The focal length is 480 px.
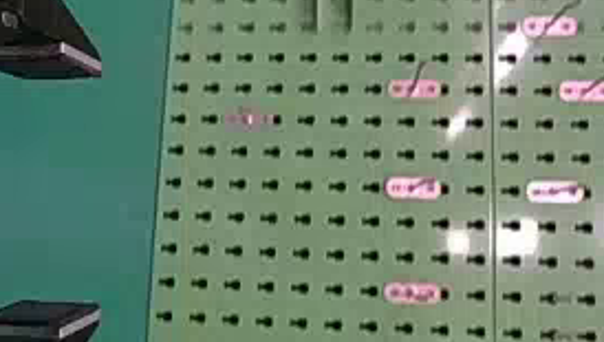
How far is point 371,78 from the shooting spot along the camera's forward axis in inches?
28.34

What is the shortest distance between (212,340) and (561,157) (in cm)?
55.9

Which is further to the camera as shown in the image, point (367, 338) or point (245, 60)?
point (245, 60)

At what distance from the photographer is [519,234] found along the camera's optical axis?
2.162 feet

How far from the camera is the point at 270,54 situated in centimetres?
74.2

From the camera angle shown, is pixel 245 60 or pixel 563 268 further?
pixel 245 60

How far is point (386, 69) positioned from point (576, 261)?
0.38m

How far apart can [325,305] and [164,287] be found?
0.23 metres

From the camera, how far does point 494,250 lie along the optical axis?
659mm

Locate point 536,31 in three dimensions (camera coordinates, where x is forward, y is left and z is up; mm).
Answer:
(709, -348, 205)

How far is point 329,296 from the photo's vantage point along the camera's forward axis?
66.5 cm

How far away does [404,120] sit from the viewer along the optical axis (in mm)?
717

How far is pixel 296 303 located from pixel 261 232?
0.369 ft

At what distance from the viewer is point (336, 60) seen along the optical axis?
73.6 centimetres

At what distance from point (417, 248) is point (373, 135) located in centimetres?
17.5

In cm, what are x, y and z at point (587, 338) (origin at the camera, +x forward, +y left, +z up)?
(63.9, -39.2, -23.0)

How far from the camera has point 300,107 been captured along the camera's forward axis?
2.371 ft

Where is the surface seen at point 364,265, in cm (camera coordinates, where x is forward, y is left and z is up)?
(66.9, -8.9, -13.5)

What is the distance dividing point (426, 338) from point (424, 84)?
36.4 cm

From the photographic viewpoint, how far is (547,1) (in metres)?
0.71
